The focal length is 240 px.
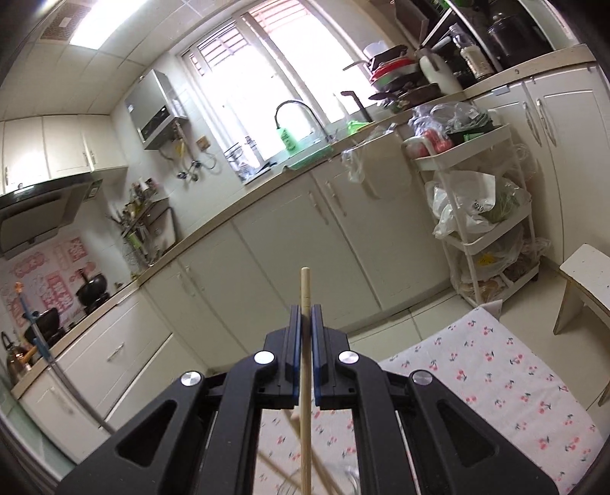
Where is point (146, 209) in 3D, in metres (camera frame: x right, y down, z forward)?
(-1.125, -0.320, 1.342)

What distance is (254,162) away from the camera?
143.1 centimetres

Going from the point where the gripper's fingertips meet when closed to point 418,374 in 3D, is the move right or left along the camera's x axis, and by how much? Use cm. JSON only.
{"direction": "right", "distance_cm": 3.7}

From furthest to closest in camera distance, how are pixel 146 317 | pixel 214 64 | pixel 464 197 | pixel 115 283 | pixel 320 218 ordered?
pixel 115 283, pixel 214 64, pixel 146 317, pixel 320 218, pixel 464 197

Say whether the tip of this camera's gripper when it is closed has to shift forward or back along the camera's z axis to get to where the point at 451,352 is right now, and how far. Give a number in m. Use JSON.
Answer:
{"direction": "forward", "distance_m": 0.134}

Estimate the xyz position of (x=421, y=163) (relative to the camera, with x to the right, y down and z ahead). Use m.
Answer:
(0.350, -0.281, 0.618)

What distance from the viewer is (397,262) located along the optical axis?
0.89m

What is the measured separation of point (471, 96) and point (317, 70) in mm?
1024

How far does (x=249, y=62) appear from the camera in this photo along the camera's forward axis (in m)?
1.21

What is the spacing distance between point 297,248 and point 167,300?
31.74 inches

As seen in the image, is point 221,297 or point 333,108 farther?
point 333,108

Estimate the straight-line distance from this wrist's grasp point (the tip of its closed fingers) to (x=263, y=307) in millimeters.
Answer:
968

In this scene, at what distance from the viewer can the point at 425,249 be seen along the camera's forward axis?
84.8cm

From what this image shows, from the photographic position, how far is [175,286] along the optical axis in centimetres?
107.5

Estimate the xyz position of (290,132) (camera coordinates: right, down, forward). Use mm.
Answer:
(-100, -765, 1318)

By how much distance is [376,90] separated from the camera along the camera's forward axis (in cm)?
96.0

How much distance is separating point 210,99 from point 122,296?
4.670 feet

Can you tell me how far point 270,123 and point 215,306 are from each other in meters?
1.17

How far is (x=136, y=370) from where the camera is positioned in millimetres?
838

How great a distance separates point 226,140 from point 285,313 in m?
1.18

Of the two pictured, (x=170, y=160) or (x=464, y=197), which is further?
(x=170, y=160)

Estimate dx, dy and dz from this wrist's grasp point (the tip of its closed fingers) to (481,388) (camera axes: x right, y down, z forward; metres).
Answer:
(0.207, 0.122, 0.057)

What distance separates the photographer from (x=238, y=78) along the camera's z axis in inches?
49.64

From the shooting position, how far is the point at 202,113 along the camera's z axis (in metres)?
1.26

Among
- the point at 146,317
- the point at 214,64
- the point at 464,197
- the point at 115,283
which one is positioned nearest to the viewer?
the point at 464,197

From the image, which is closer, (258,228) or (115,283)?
(258,228)

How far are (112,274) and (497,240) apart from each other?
236.0 cm
